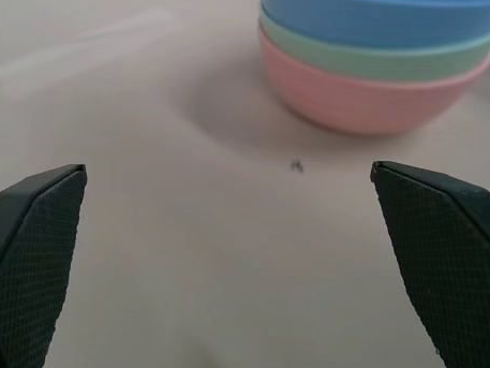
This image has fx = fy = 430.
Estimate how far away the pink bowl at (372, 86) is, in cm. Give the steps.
Actual span ≈ 10.5 cm
Edge pixels: (268, 75), (460, 96)
Apparent span = sqrt((460 - 268)^2 + (96 - 75)^2) = 193 px
Distance = focal length * actual span / apparent span = 430 * 10.5 / 193 = 23.4 cm
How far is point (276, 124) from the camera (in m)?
0.264
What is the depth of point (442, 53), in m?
0.202
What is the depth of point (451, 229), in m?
0.073
